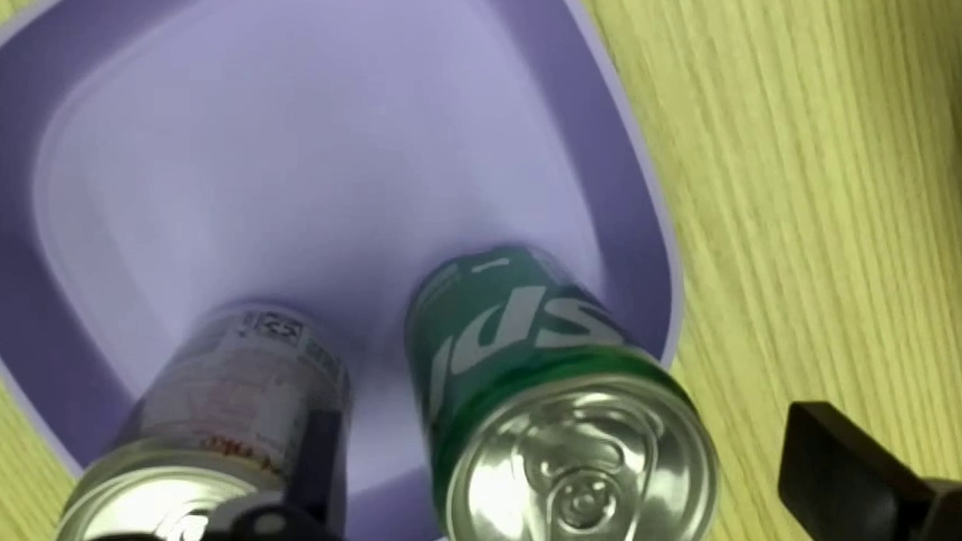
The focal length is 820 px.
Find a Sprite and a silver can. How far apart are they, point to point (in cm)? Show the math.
Sprite: at (569, 443), depth: about 15.7 cm
Silver can: at (208, 448), depth: about 16.3 cm
Difference in the image plane: about 7.1 cm
Depth difference = 16.3 - 15.7 = 0.6 cm
Total distance = sqrt(difference in the image plane^2 + depth difference^2) = sqrt(7.1^2 + 0.6^2) = 7.1 cm
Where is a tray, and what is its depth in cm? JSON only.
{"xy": [248, 125], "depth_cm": 23.8}
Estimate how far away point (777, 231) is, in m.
0.253
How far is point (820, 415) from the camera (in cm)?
14.9
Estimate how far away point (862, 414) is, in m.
0.274
